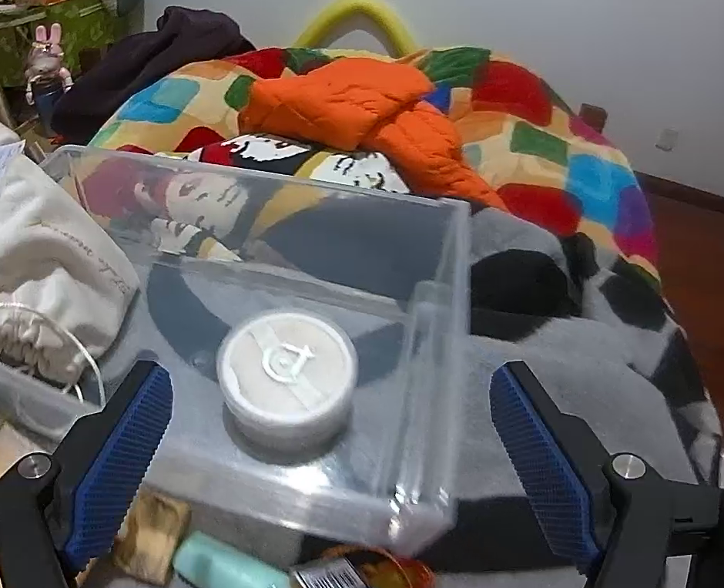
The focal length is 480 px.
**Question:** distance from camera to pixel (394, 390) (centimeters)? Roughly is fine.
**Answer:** 24 cm.

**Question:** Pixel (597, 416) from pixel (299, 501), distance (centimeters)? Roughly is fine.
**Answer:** 18 cm.

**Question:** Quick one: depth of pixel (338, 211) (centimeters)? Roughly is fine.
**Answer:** 25 cm.

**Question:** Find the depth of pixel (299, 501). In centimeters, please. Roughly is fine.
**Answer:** 15 cm.

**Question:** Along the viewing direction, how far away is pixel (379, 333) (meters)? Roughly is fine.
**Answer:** 0.27 m.

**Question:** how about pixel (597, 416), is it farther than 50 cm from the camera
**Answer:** No.

